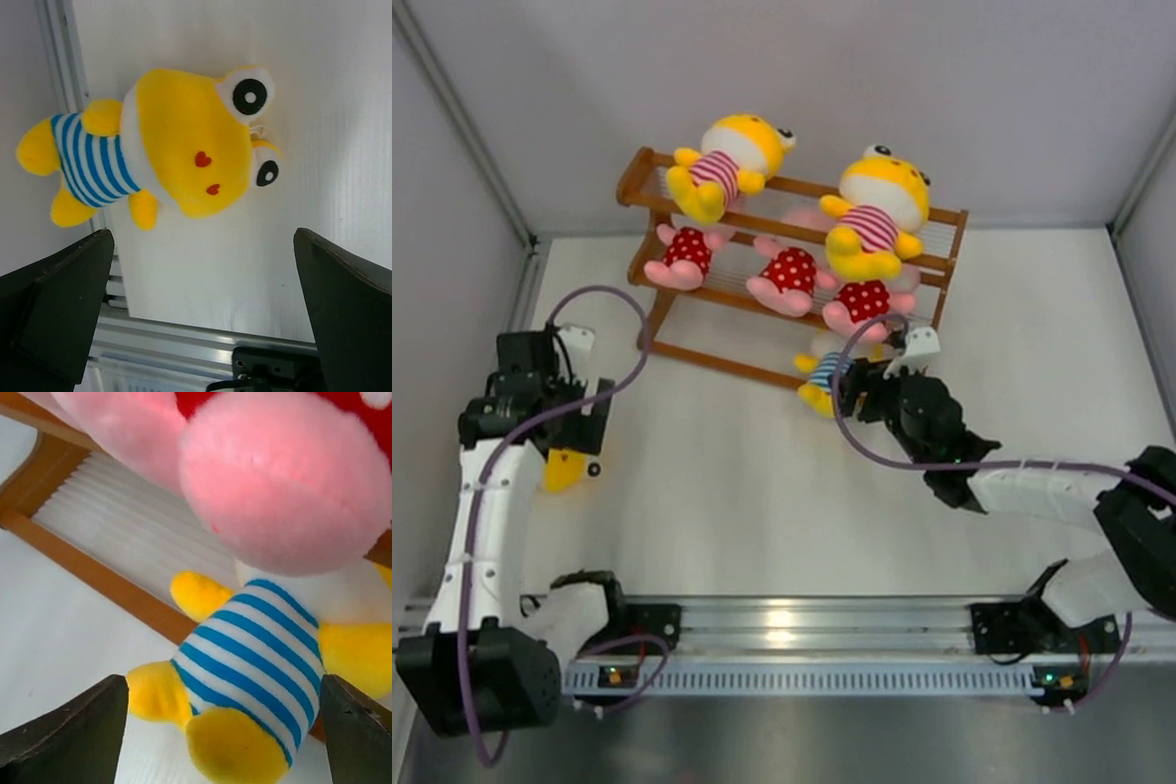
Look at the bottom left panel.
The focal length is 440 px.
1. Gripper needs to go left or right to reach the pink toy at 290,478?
Right
